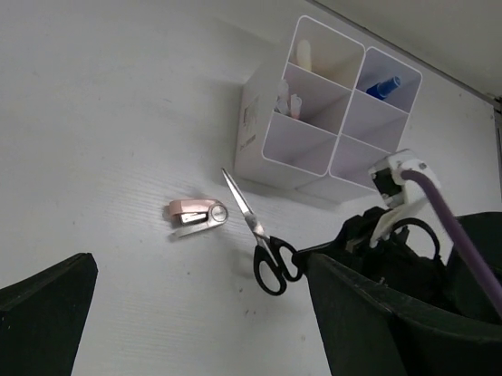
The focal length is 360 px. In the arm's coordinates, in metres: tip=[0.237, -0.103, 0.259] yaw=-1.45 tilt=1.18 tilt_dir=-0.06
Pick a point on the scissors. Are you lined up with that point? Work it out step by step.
Scissors: at (267, 251)
Going straight down, the gripper lands at: (113, 293)
Gap right in the picture ≈ 0.164 m
Gap up in the picture ≈ 0.048 m
Picture right, in the arm's axes = (cos(yaw), sin(yaw)) = (cos(-1.45), sin(-1.45)) = (0.121, -0.993)
Picture up, in the arm's axes = (-sin(yaw), cos(yaw)) = (0.993, 0.121)
Move = gap right × picture right + gap up × picture up = 0.164 × (0.121, -0.993) + 0.048 × (0.993, 0.121) = (0.068, -0.157) m
New position = tip + move = (0.237, -0.103) + (0.068, -0.157) = (0.305, -0.260) m
Distance to move = √(0.068² + (-0.157)²) = 0.171 m
Lined up (within 0.02 m)? 0.171 ≥ 0.02, so no
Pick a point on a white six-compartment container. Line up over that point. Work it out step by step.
White six-compartment container: at (319, 154)
Going straight down, the gripper lands at: (113, 293)
Gap right in the picture ≈ 0.234 m
Gap up in the picture ≈ 0.172 m
Picture right, in the arm's axes = (cos(yaw), sin(yaw)) = (cos(-1.45), sin(-1.45)) = (0.121, -0.993)
Picture up, in the arm's axes = (-sin(yaw), cos(yaw)) = (0.993, 0.121)
Move = gap right × picture right + gap up × picture up = 0.234 × (0.121, -0.993) + 0.172 × (0.993, 0.121) = (0.199, -0.212) m
New position = tip + move = (0.237, -0.103) + (0.199, -0.212) = (0.436, -0.315) m
Distance to move = √(0.199² + (-0.212)²) = 0.291 m
Lined up already (within 0.02 m)? 0.291 ≥ 0.02, so no
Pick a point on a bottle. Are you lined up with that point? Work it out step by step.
Bottle: at (381, 90)
Going straight down, the gripper lands at: (113, 293)
Gap right in the picture ≈ 0.295 m
Gap up in the picture ≈ 0.247 m
Picture right, in the arm's axes = (cos(yaw), sin(yaw)) = (cos(-1.45), sin(-1.45)) = (0.121, -0.993)
Picture up, in the arm's axes = (-sin(yaw), cos(yaw)) = (0.993, 0.121)
Move = gap right × picture right + gap up × picture up = 0.295 × (0.121, -0.993) + 0.247 × (0.993, 0.121) = (0.281, -0.263) m
New position = tip + move = (0.237, -0.103) + (0.281, -0.263) = (0.518, -0.366) m
Distance to move = √(0.281² + (-0.263)²) = 0.385 m
Lined up (within 0.02 m)? 0.385 ≥ 0.02, so no
